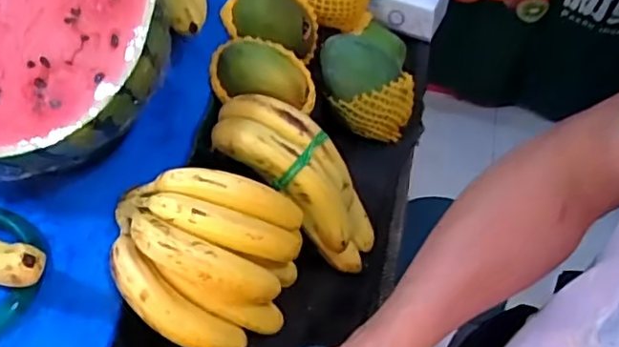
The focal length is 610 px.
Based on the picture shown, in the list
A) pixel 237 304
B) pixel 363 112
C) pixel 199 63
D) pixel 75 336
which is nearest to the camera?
pixel 75 336

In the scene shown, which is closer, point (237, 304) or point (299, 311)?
point (237, 304)

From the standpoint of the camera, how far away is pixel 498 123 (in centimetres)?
201.9

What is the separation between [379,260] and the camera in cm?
75.0

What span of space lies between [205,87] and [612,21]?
148.4 centimetres

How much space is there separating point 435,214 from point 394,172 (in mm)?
508

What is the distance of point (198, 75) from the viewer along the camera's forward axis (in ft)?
2.40

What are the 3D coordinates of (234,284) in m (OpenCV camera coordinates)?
(-0.067, 0.100, 0.544)

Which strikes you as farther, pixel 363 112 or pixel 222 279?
pixel 363 112

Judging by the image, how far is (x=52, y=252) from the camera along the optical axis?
0.56 meters

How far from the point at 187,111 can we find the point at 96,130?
15.9 centimetres

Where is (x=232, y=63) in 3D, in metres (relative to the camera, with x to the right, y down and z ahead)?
(-0.092, -0.131, 0.723)

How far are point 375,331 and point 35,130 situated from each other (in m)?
0.33

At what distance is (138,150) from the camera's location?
2.065 feet

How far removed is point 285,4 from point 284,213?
341mm

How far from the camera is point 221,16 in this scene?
31.76 inches

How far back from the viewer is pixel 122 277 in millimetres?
526

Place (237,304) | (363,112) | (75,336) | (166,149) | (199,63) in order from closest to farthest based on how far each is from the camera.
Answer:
(75,336) < (237,304) < (166,149) < (199,63) < (363,112)

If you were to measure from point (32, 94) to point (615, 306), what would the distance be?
0.48 meters

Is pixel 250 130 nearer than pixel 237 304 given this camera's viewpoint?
No

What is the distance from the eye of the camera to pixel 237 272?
547mm

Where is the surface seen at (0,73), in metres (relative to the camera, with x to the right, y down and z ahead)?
(-0.276, -0.089, 0.538)

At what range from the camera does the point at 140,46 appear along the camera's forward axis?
53.7 cm
